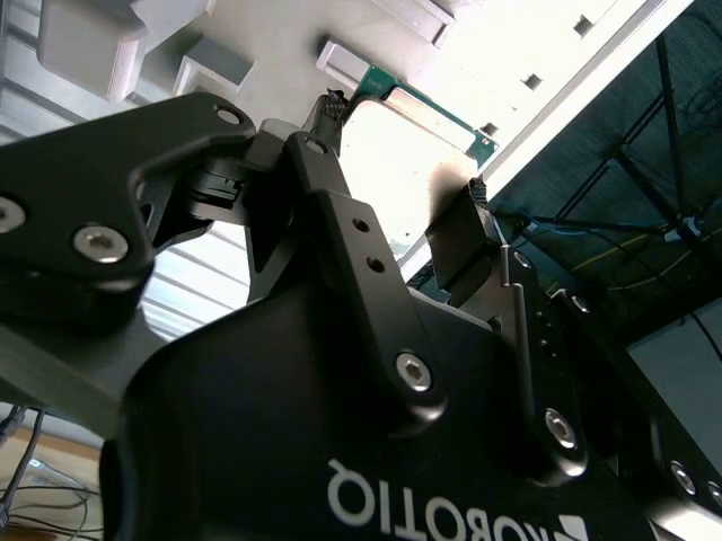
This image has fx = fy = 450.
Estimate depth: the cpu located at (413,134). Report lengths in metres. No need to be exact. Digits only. 0.14
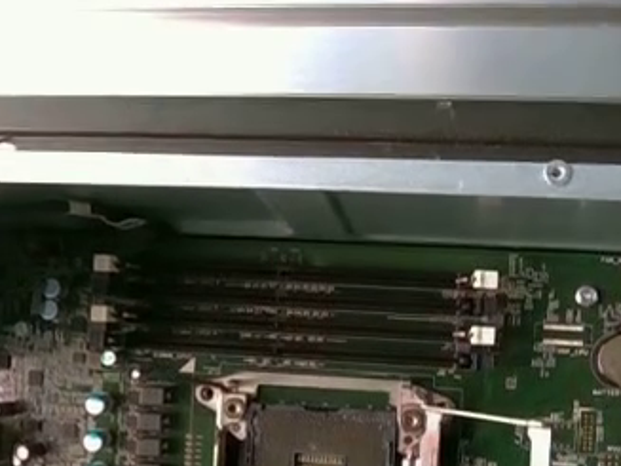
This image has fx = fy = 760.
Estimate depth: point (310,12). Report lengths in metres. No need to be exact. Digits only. 0.33
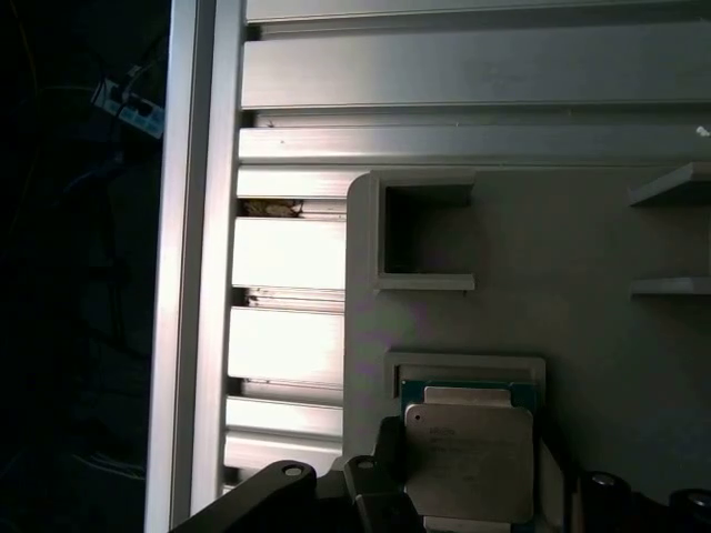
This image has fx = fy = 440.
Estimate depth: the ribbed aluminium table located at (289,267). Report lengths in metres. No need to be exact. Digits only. 0.19
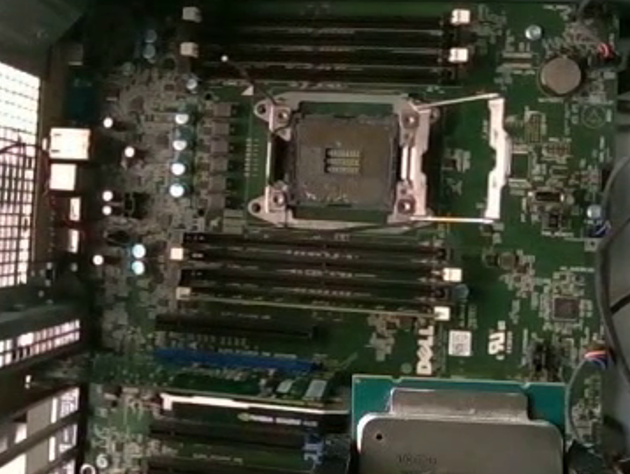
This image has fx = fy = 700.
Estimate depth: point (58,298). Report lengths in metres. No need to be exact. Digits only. 0.39
